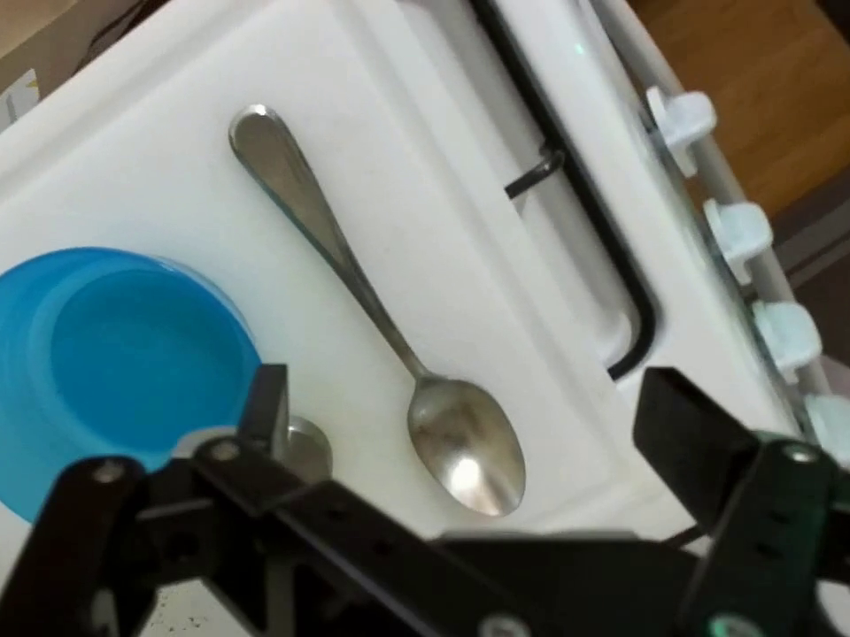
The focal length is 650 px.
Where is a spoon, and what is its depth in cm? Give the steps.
Position in the image: (464, 441)
Endpoints: (244, 109), (512, 511)
Span in pixels = √((512 - 244)² + (511 - 109)²) = 483 px
Physical span ≈ 19.3 cm
Depth = focal length · physical span / span in pixels = 650 · 19.3 / 483 = 26.0 cm
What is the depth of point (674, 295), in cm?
30.9
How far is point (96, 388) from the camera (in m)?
0.284
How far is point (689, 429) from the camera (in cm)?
13.7
